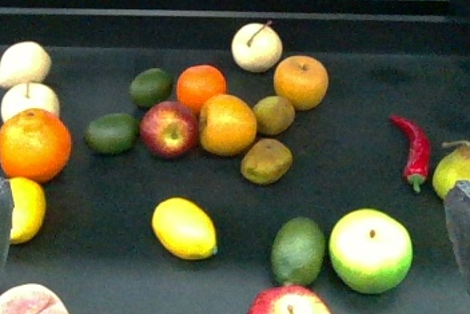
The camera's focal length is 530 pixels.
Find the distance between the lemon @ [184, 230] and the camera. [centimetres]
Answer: Roughly 60.2 centimetres
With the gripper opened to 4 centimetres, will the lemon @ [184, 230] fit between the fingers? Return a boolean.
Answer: False
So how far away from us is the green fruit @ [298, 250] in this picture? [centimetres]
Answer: Roughly 57.1 centimetres
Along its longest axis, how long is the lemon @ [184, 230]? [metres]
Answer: Roughly 0.088 metres
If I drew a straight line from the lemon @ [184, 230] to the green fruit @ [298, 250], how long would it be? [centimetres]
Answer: Roughly 12.6 centimetres
